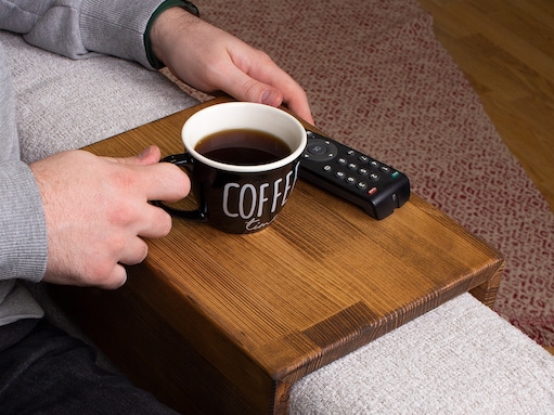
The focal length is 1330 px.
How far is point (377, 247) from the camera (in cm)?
100.7
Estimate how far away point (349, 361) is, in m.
0.95
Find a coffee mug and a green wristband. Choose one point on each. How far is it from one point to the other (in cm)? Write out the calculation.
Coffee mug: pixel (240, 164), depth ≈ 100.2 cm
Green wristband: pixel (154, 17), depth ≈ 119.2 cm
Gap across the image ≈ 17.0 cm
Depth gap = 119.2 − 100.2 = 19.0 cm
Straight-line distance = √(gap across the image² + depth gap²) = √(17.0² + 19.0²) = 25.5 cm
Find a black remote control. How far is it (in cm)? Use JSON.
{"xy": [353, 176], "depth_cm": 104.2}
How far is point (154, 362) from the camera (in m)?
1.09
